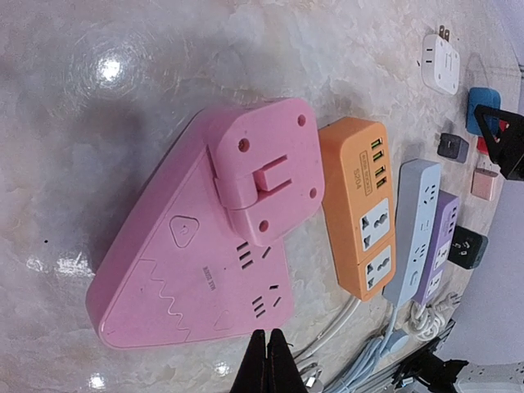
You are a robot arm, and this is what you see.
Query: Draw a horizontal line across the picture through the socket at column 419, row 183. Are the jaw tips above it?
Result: no
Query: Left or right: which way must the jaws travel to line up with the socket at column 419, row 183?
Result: right
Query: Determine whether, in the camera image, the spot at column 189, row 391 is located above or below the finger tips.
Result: below
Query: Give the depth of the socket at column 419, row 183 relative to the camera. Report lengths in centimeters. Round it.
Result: approximately 24cm
